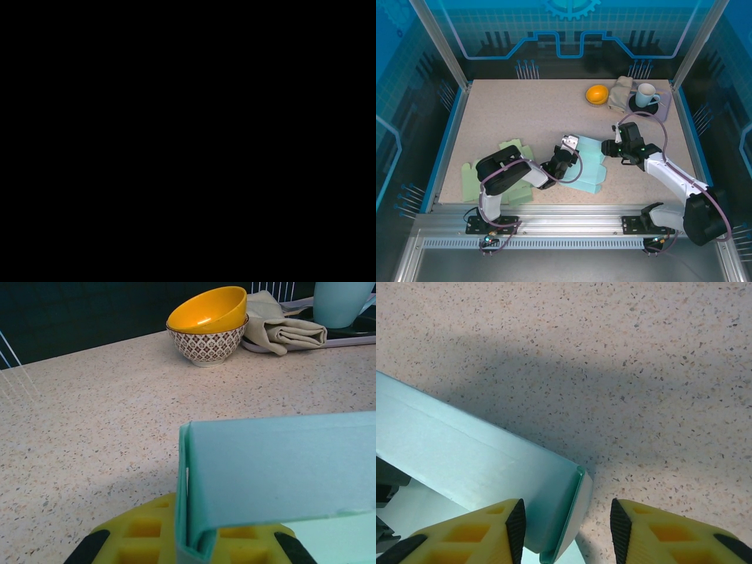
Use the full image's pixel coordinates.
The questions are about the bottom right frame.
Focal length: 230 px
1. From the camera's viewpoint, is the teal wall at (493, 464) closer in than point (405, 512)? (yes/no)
Yes
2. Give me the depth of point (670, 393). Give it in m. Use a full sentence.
From the viewpoint of this photo, point (670, 393) is 0.185 metres away.
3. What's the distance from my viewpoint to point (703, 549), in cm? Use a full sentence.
From the lens, point (703, 549) is about 5.6 centimetres away.
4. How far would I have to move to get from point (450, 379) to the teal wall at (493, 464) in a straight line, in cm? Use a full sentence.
From point (450, 379) to the teal wall at (493, 464) it is 19.9 centimetres.
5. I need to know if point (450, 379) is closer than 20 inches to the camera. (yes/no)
Yes
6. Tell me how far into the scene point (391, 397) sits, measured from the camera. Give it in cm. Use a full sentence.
The estimated depth of point (391, 397) from the camera is 12.6 centimetres.
